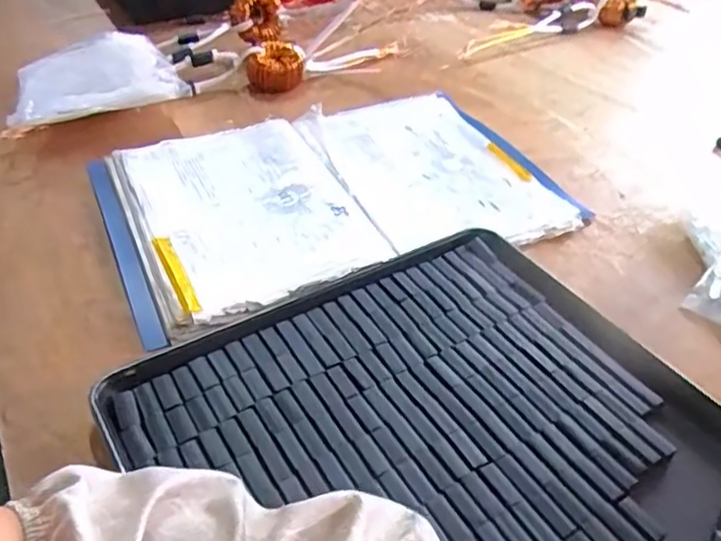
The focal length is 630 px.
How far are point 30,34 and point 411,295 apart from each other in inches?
38.15

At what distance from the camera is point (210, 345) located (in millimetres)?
498

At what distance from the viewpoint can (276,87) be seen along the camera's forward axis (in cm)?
90.3

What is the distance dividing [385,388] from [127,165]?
1.306 feet

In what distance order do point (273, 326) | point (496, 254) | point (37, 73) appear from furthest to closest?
point (37, 73), point (496, 254), point (273, 326)

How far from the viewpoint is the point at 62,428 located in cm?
45.1

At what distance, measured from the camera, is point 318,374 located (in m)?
0.487

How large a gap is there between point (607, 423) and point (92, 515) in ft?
1.164

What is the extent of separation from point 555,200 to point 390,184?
0.600ft

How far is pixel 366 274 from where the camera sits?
0.573 meters

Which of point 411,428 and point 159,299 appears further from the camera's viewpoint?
point 159,299

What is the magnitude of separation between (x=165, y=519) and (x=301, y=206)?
1.261 feet

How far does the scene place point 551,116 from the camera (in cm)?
87.8

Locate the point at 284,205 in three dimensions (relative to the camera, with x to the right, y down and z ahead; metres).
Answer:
(-0.080, -0.068, 0.654)

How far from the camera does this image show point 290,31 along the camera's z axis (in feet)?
3.253

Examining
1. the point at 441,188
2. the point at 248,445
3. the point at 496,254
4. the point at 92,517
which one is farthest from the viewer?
the point at 441,188

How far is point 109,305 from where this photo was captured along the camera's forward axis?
0.540 metres

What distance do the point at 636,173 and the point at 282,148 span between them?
0.427m

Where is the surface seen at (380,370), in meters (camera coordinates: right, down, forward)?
(0.016, 0.078, 0.492)

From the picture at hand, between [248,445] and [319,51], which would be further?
[319,51]

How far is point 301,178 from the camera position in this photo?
0.689 metres

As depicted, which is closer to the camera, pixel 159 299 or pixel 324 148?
pixel 159 299

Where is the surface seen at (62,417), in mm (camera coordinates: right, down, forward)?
(-220, 108, 456)
